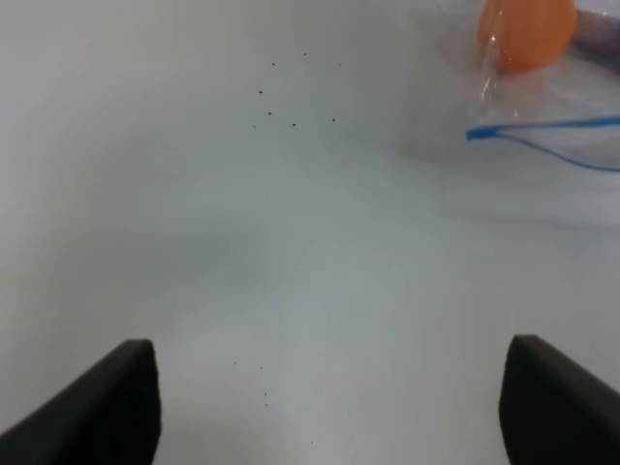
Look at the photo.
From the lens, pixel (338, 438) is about 331 mm away.
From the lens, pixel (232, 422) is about 337 mm away.
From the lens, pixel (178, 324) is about 377 mm away.
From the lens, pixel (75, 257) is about 410 mm away.
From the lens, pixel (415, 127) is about 481 mm away.
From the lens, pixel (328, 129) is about 480 mm away.
